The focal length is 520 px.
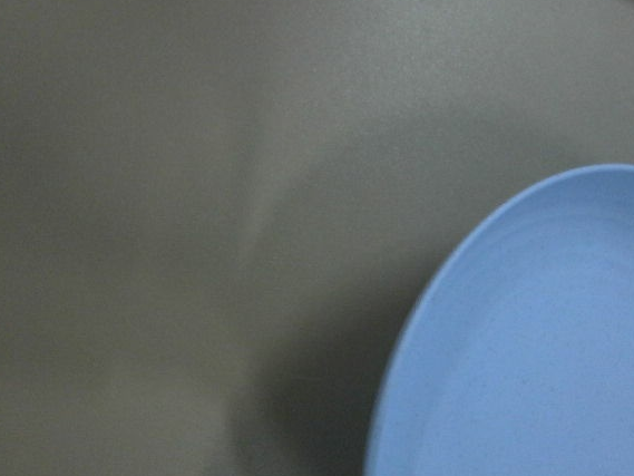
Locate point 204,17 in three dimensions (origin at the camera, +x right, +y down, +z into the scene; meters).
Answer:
(-0.044, -0.087, 0.205)

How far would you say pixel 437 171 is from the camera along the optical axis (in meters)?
0.233

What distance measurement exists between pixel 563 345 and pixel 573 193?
60 mm

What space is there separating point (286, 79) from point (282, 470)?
15.7cm

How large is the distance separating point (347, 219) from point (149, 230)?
0.079m

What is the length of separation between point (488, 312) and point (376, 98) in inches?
4.02

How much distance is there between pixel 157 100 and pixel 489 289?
0.144 m

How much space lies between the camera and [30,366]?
18.1 cm

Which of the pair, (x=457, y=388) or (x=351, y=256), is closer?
(x=457, y=388)

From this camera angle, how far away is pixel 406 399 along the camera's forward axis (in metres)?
0.176

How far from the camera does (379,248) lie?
222 mm

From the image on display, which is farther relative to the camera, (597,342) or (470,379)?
(597,342)

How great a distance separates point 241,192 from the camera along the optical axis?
0.206 m

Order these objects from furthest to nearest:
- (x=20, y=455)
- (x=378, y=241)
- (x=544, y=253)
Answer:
1. (x=378, y=241)
2. (x=544, y=253)
3. (x=20, y=455)

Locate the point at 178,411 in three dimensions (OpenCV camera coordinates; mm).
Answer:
(-51, 65, 194)

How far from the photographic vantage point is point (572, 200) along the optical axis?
7.74 inches

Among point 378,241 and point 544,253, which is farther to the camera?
point 378,241

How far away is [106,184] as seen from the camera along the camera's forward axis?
192 millimetres

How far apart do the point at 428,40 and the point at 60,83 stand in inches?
6.08

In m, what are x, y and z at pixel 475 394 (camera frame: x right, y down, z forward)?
(0.058, 0.057, 0.190)

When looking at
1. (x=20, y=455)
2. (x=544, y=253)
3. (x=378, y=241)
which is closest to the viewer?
(x=20, y=455)

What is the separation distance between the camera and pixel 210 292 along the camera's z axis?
7.87 inches

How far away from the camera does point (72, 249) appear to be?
7.37 inches
